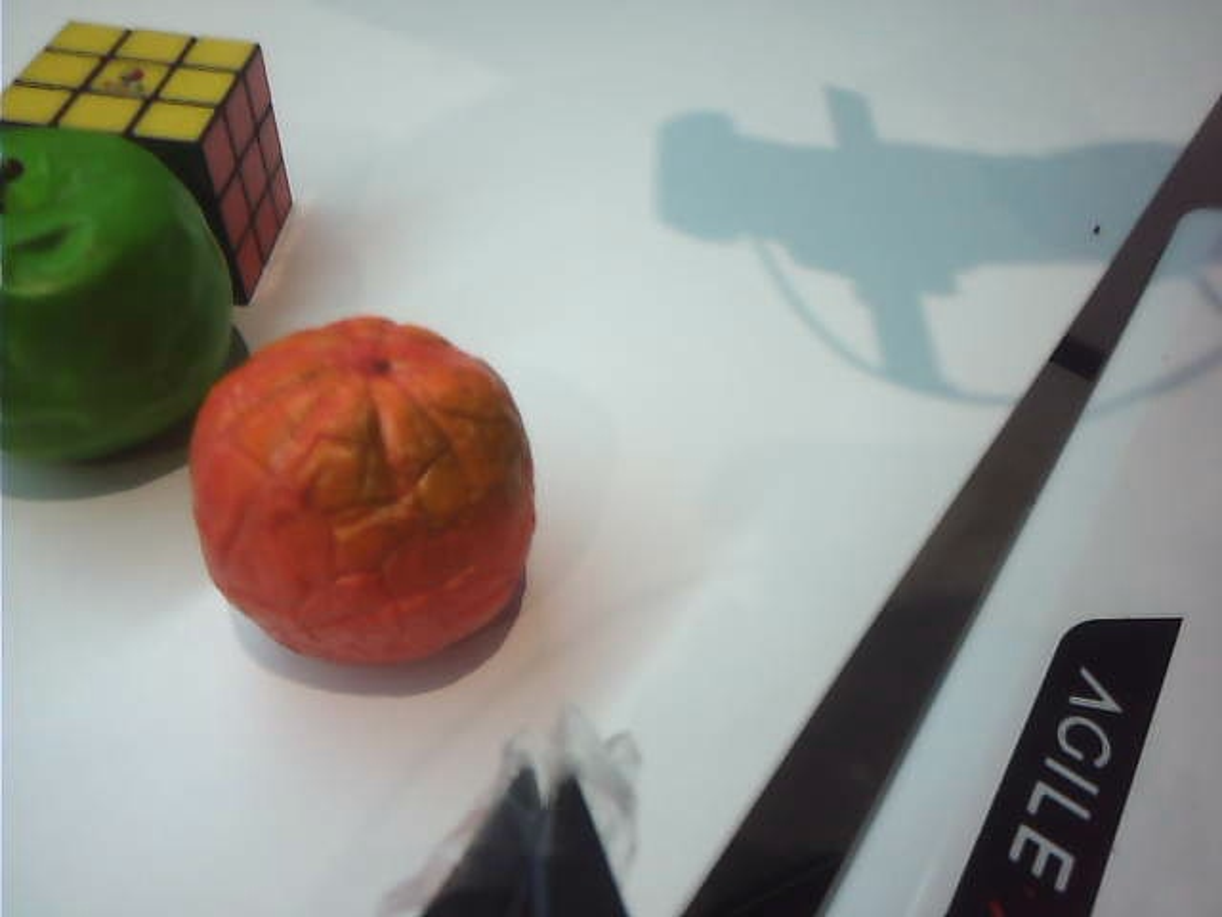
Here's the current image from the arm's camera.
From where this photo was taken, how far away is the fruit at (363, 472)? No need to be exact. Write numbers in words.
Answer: sixteen centimetres
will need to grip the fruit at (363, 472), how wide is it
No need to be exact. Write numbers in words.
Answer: seven centimetres
